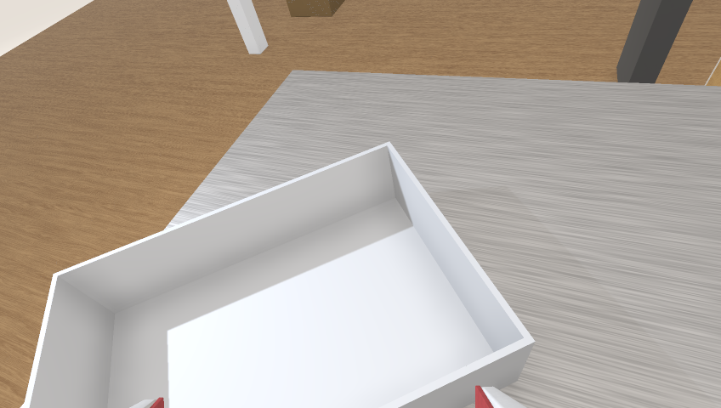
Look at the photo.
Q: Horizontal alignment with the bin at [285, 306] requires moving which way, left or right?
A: left
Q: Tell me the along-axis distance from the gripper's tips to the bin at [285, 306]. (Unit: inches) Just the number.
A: 10.0
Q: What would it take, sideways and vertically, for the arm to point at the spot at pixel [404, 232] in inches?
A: right 2.4 and up 0.3
